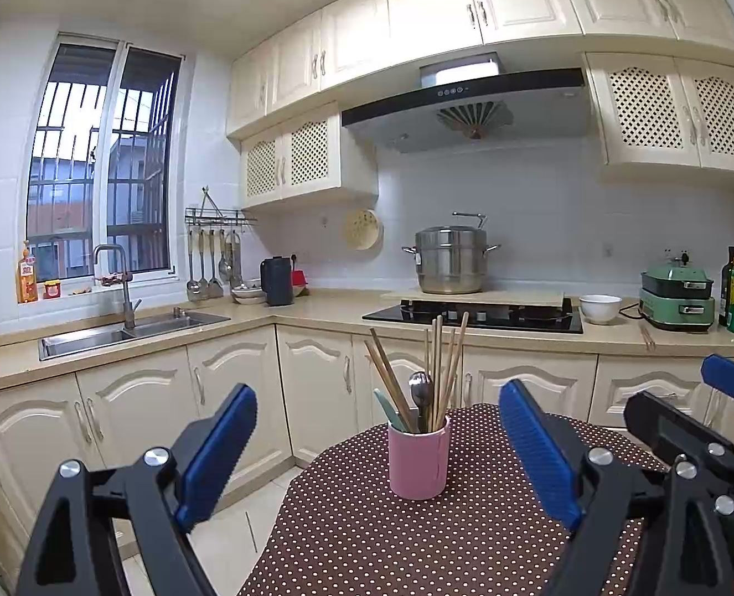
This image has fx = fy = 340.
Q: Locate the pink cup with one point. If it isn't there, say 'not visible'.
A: (418, 460)
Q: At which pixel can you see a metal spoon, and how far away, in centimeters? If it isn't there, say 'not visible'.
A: (419, 388), 46.5 cm
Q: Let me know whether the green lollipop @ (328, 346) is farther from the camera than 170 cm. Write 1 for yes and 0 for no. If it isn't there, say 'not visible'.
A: not visible
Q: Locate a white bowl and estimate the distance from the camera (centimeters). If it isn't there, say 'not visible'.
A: (599, 307), 88.6 cm
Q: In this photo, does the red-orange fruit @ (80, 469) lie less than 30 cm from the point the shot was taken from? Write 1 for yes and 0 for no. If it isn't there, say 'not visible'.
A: not visible
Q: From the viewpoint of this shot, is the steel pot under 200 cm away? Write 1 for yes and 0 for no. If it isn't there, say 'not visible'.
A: 1
